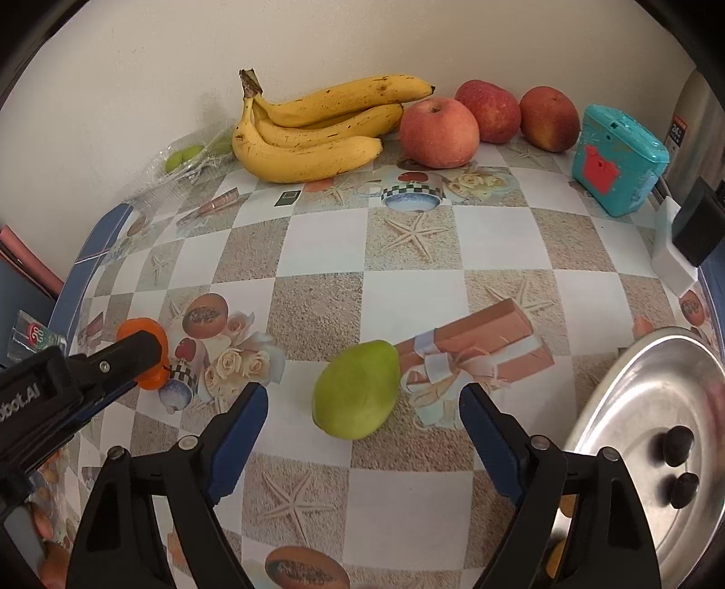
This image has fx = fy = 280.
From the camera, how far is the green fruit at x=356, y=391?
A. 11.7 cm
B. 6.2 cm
A.

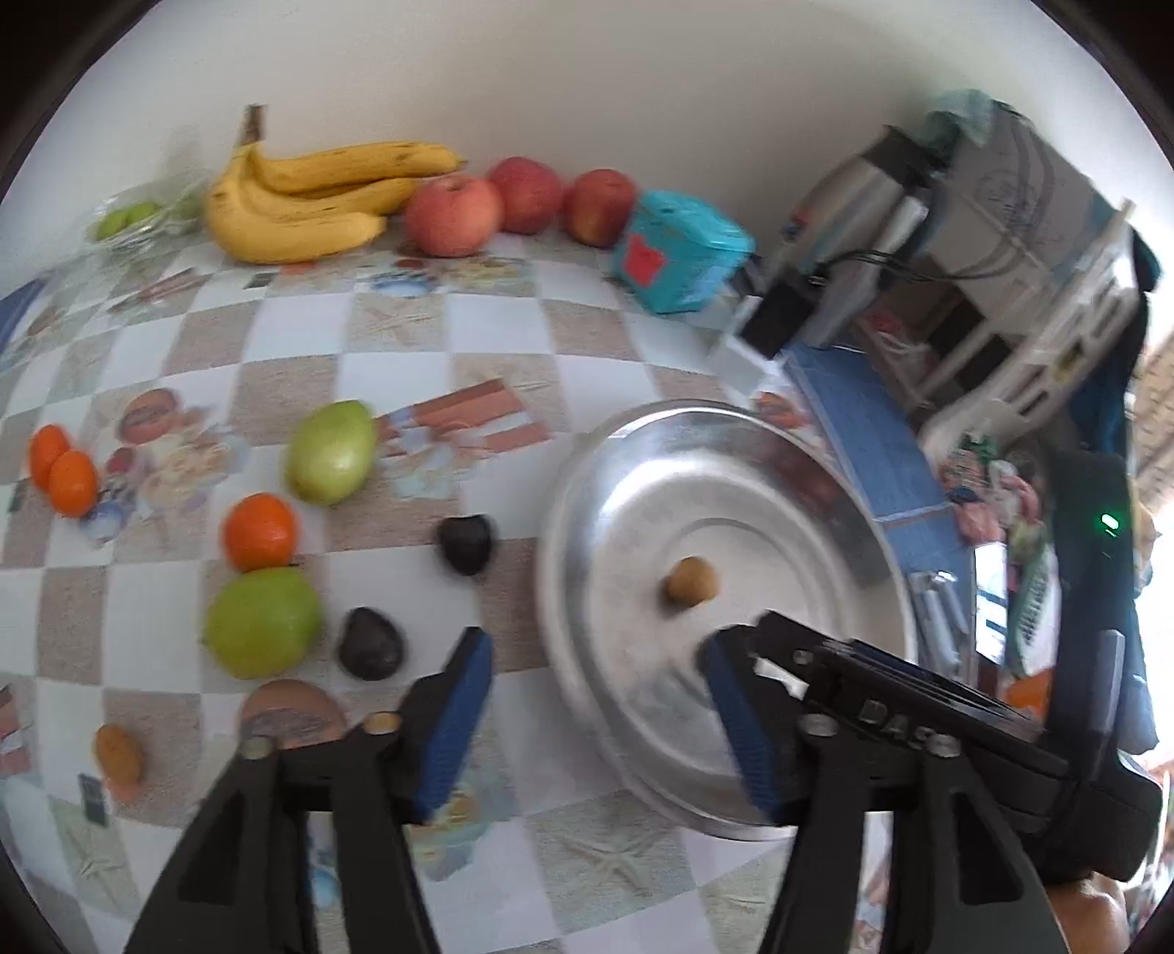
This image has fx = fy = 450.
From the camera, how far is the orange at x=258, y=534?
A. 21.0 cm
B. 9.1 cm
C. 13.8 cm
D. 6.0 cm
C.

